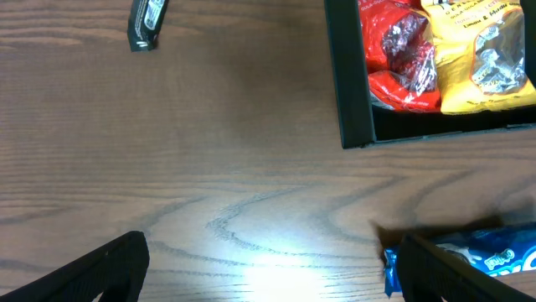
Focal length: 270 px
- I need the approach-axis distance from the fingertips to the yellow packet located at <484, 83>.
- The yellow packet located at <484, 83> is 17.0 cm ahead.
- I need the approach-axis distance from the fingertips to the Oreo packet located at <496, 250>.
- The Oreo packet located at <496, 250> is 12.2 cm ahead.
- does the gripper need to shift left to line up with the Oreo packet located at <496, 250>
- no
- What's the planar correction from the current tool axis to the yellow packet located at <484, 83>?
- The sideways and vertical offset from the gripper's axis to the yellow packet located at <484, 83> is 19.0 cm to the right and 2.2 cm up.
